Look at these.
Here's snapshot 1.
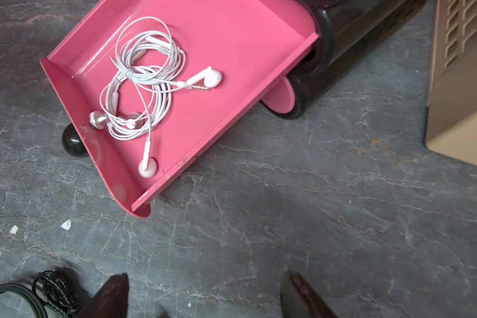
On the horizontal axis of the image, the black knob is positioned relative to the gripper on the left.
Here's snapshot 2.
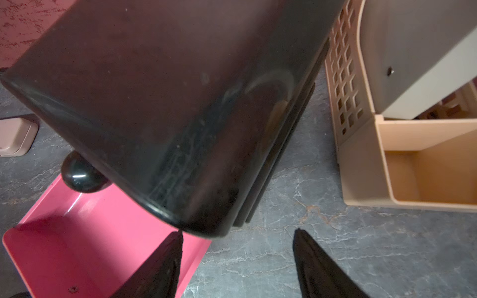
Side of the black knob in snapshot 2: left.
